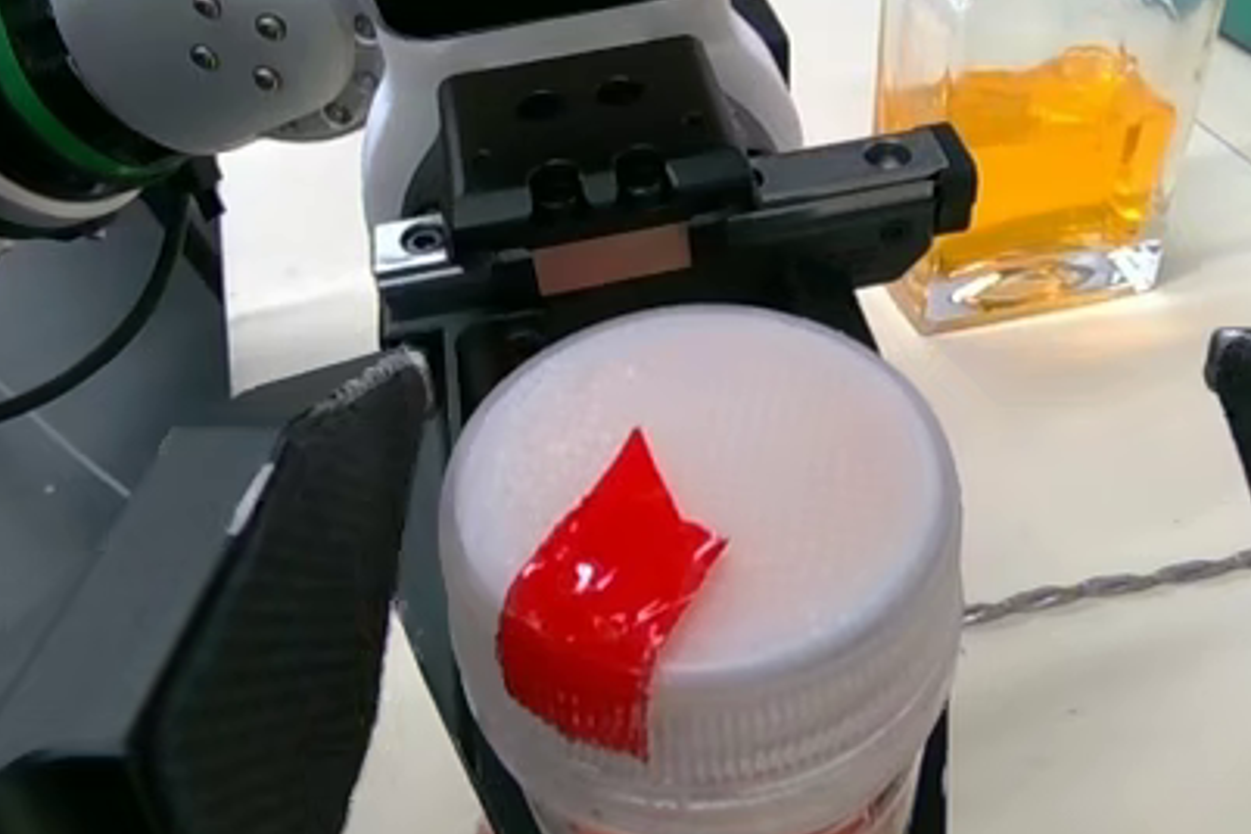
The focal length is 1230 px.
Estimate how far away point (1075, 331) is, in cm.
41.0
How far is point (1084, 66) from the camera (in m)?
0.370
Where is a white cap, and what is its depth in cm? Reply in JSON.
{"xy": [701, 527], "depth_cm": 8.1}
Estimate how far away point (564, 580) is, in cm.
7.6
